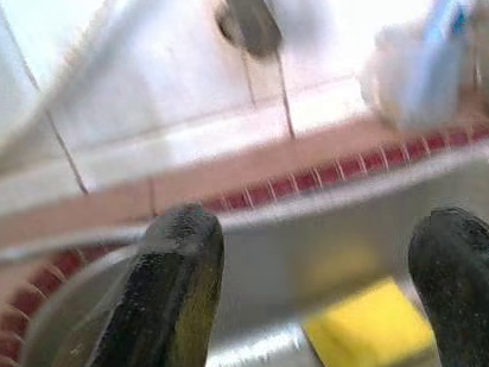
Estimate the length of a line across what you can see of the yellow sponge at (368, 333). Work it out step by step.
Physical span ≈ 9.2 cm
Edge pixels: (320, 359), (415, 309)
Apparent span = √((415 - 320)² + (359 - 309)²) = 107 px
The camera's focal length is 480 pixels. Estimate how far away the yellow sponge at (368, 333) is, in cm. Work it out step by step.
Depth = focal length · physical span / apparent span = 480 · 9.2 / 107 = 41.3 cm
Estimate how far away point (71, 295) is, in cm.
32.4
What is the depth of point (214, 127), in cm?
41.4
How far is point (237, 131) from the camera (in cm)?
42.1
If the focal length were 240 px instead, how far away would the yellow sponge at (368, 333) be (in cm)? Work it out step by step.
Depth = focal length · physical span / apparent span = 240 · 9.2 / 107 = 20.6 cm
